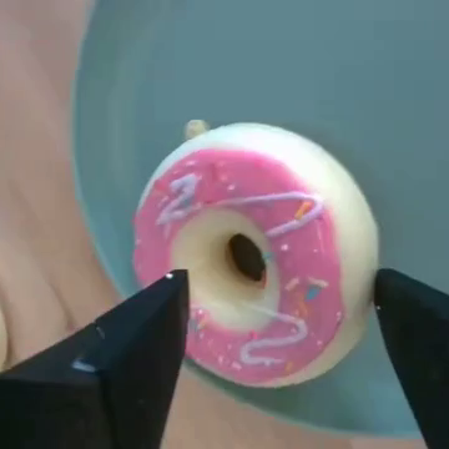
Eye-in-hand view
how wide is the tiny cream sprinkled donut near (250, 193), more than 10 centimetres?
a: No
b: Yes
a
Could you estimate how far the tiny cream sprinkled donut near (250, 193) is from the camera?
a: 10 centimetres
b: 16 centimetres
a
